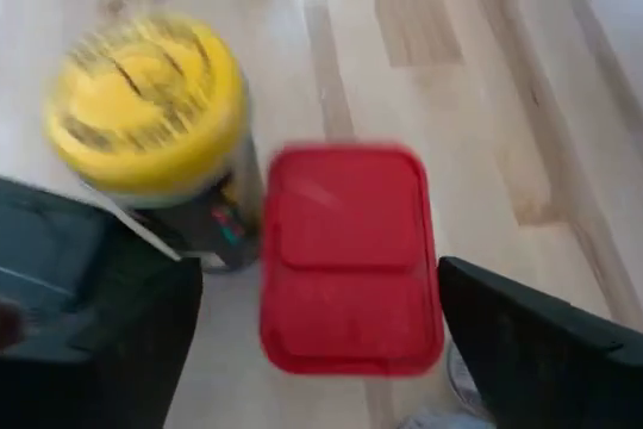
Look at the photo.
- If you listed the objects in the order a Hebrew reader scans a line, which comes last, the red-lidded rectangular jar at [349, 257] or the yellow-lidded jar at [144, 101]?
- The yellow-lidded jar.
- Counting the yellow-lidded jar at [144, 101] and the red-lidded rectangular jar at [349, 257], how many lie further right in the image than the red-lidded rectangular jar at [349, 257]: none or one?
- None.
